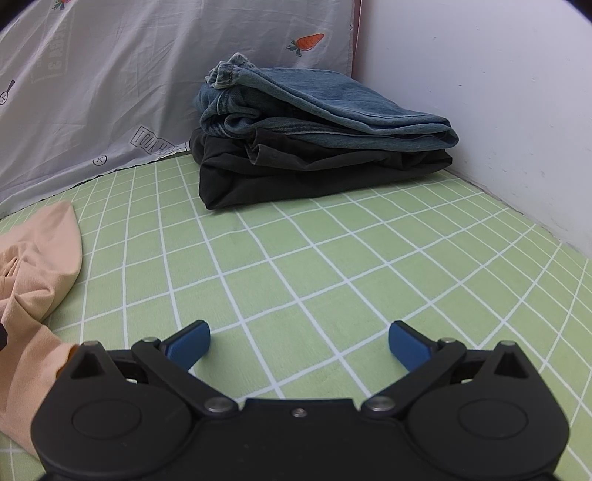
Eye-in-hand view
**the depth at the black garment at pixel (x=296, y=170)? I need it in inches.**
10.4

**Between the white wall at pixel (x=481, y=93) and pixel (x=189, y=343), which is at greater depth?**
white wall at pixel (x=481, y=93)

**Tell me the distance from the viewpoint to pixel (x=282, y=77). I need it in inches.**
14.1

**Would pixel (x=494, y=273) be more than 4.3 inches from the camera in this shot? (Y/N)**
Y.

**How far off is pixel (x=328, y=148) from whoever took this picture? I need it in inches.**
10.6

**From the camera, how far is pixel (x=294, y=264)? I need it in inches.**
7.8

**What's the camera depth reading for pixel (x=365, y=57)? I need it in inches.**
17.1

